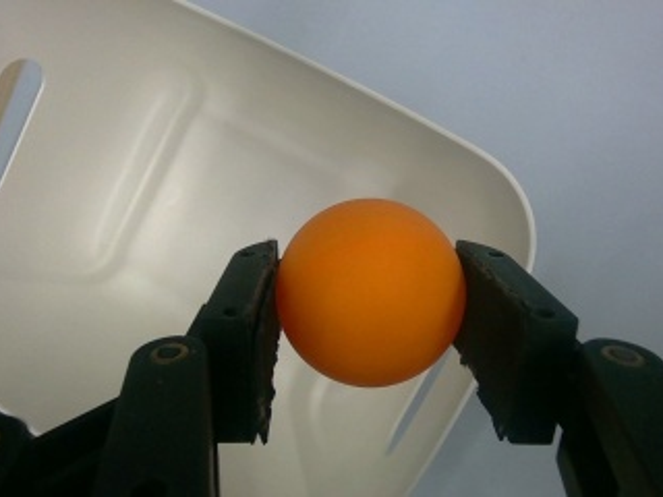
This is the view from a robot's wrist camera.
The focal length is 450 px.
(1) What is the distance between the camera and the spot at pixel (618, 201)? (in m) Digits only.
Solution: 0.284
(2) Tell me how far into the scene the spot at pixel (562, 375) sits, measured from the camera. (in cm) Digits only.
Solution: 6.5
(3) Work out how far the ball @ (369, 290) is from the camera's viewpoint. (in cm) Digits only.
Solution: 7.7
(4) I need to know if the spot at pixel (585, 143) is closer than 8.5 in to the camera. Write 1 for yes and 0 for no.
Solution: 0
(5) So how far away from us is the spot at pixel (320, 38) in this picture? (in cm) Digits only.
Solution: 31.4
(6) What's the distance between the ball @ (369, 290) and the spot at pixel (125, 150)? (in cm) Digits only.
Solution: 29.7
